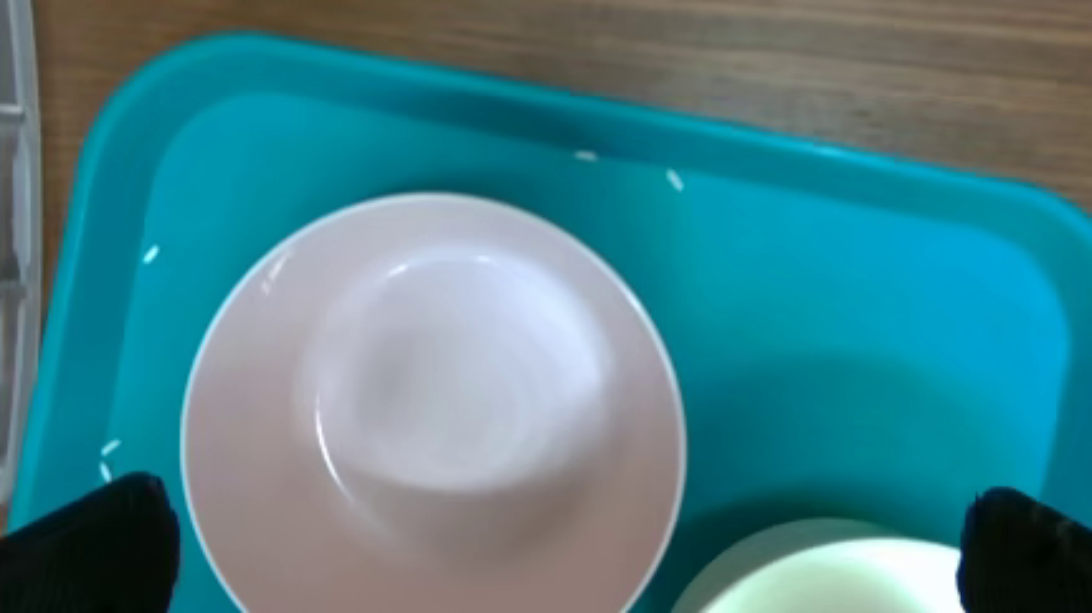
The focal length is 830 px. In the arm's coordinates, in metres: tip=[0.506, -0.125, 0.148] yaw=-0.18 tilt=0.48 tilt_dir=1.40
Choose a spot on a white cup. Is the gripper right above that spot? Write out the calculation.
White cup: at (824, 609)
Spot straight below the gripper: (571, 363)
Gap right in the picture ≈ 0.060 m
Gap up in the picture ≈ -0.052 m
Picture right, in the arm's axes = (cos(yaw), sin(yaw)) = (cos(-0.18), sin(-0.18)) = (0.984, -0.179)
Picture up, in the arm's axes = (-sin(yaw), cos(yaw)) = (0.179, 0.984)
Move = gap right × picture right + gap up × picture up = 0.060 × (0.984, -0.179) + (-0.052) × (0.179, 0.984) = (0.050, -0.062) m
New position = tip + move = (0.506, -0.125) + (0.050, -0.062) = (0.556, -0.187) m
Length of the move = √(0.050² + (-0.062)²) = 0.080 m
Lined up (within 0.02 m)? 0.080 ≥ 0.02, so no
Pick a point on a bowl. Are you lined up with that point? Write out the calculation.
Bowl: at (434, 434)
Spot straight below the gripper: (571, 363)
Gap right in the picture ≈ -0.039 m
Gap up in the picture ≈ -0.021 m
Picture right, in the arm's axes = (cos(yaw), sin(yaw)) = (cos(-0.18), sin(-0.18)) = (0.984, -0.179)
Picture up, in the arm's axes = (-sin(yaw), cos(yaw)) = (0.179, 0.984)
Move = gap right × picture right + gap up × picture up = -0.039 × (0.984, -0.179) + (-0.021) × (0.179, 0.984) = (-0.042, -0.014) m
New position = tip + move = (0.506, -0.125) + (-0.042, -0.014) = (0.464, -0.139) m
Length of the move = √((-0.042)² + (-0.014)²) = 0.044 m
Lined up (within 0.02 m)? 0.044 ≥ 0.02, so no
